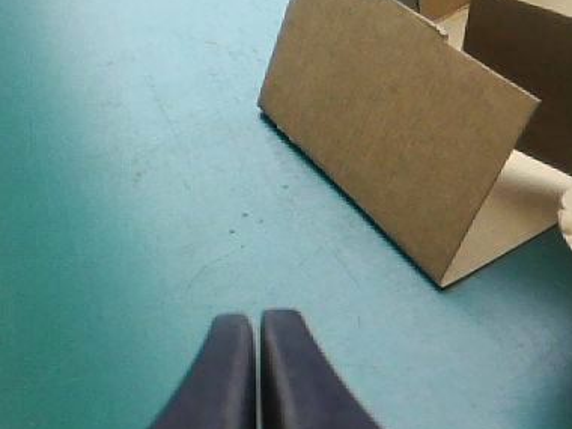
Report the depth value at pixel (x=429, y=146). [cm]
35.6 centimetres.
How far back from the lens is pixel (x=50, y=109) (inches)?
19.6 inches.
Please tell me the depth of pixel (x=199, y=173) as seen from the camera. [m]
0.437 metres.
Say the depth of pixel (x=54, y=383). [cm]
34.6 centimetres.
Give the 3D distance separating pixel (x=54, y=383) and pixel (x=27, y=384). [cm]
1.3 centimetres.
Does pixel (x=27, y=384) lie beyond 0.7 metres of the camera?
No.
